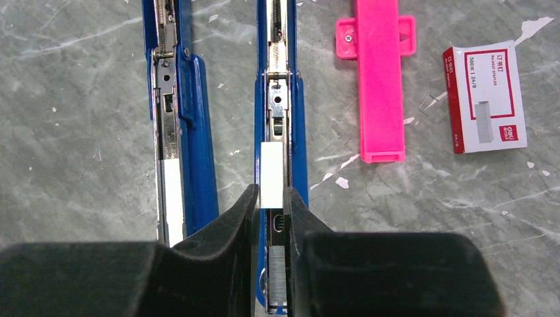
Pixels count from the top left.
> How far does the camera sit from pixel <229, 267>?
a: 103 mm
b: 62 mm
b
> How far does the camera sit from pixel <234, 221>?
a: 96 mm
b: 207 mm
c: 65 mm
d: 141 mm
a
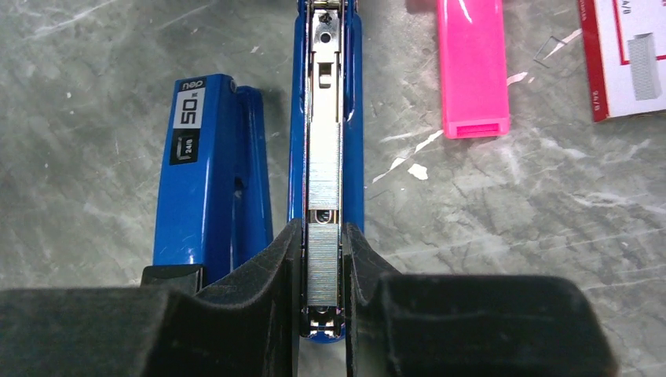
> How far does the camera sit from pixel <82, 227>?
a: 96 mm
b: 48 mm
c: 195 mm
c
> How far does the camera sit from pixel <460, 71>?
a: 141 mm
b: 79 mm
a
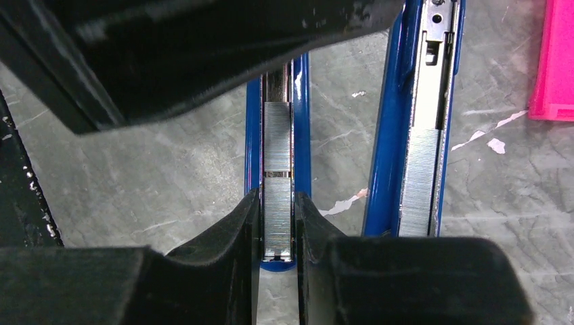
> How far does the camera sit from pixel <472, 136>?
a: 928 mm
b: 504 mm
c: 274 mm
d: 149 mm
d
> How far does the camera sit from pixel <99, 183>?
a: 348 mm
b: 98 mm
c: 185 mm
c
